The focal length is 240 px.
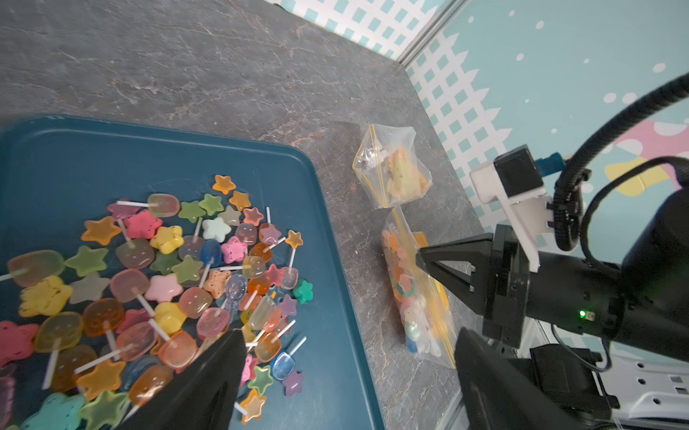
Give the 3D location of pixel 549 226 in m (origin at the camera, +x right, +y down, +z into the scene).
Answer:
(0.159, 0.014, 0.189)

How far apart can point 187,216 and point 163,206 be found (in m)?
0.020

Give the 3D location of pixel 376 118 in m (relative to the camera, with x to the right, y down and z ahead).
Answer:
(0.063, -0.185, 0.533)

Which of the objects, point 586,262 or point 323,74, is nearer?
point 586,262

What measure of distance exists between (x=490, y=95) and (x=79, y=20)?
77.7 cm

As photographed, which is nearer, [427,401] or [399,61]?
[427,401]

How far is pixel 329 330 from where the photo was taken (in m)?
0.274

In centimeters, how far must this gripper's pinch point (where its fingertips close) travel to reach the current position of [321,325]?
19.3

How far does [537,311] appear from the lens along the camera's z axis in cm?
20.7

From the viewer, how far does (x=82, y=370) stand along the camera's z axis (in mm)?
148

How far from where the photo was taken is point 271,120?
1.141ft

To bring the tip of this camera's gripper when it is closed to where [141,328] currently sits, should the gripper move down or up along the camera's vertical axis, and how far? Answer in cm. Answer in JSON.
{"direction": "down", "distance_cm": 3.0}

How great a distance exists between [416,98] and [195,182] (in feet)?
2.169

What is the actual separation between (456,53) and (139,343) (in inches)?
34.03

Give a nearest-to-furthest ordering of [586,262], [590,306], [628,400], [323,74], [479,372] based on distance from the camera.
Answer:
[479,372], [590,306], [586,262], [628,400], [323,74]

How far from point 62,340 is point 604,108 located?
846mm

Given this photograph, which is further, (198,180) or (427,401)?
(427,401)

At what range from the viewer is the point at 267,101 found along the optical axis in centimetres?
35.7

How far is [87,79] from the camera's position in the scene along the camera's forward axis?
0.229 m

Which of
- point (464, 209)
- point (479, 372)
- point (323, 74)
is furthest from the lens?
point (464, 209)

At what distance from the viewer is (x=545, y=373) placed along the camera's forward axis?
361 mm

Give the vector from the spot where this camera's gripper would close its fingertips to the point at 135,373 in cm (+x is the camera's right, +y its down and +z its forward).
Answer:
(-14.5, 5.6, 6.9)

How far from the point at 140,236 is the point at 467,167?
2.450 feet

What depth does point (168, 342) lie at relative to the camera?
0.579 ft

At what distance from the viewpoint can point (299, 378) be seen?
0.763ft

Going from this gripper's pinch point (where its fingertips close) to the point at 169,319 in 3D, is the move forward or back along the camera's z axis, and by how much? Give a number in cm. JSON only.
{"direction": "forward", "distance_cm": 8.7}

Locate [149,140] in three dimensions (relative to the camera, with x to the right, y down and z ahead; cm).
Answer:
(-19.4, -6.2, 23.5)
